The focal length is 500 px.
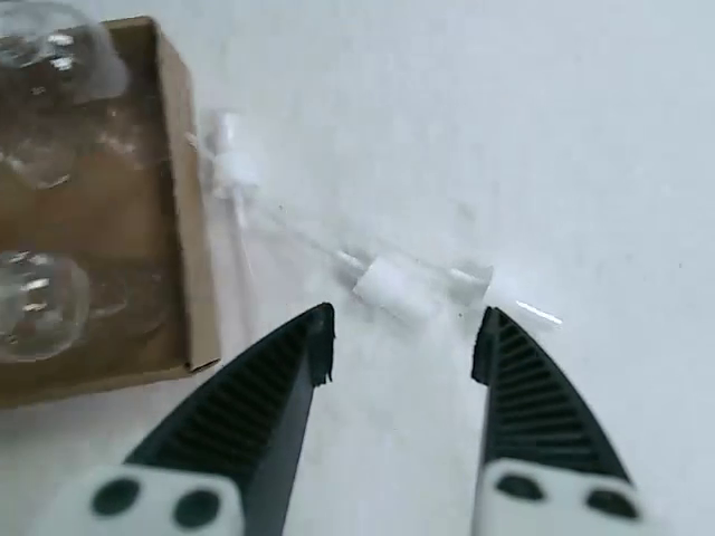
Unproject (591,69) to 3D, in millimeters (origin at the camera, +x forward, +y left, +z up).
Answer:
(285, -125, 112)

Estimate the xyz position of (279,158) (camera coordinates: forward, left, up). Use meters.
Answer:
(0.280, 0.050, 0.061)

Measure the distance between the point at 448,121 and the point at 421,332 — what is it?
0.12m

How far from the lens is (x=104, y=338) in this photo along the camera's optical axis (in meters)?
0.27

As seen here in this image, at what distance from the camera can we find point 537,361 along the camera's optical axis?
0.369 ft

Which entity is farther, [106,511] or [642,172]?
[642,172]

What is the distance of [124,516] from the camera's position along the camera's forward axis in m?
0.07

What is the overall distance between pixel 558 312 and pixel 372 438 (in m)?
0.12

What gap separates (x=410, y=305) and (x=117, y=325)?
0.15 metres

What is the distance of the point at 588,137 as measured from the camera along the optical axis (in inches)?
10.96

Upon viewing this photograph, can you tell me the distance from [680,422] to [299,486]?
7.79 inches

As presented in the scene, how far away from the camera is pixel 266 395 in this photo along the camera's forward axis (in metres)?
0.10

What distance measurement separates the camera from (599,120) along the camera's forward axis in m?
0.28

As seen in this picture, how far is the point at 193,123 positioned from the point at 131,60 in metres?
0.04

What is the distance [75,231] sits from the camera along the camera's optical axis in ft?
0.90

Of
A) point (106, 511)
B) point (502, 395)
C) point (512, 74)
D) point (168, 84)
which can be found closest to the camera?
point (106, 511)

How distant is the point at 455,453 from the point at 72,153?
26.3cm

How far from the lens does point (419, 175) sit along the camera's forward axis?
0.28 m

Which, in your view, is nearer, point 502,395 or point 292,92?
point 502,395

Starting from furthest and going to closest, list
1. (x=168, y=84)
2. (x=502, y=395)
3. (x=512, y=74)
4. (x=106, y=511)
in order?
(x=512, y=74)
(x=168, y=84)
(x=502, y=395)
(x=106, y=511)

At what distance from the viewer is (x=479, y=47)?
29.0cm

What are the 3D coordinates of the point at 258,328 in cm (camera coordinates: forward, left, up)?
(26.9, 6.0, -3.2)
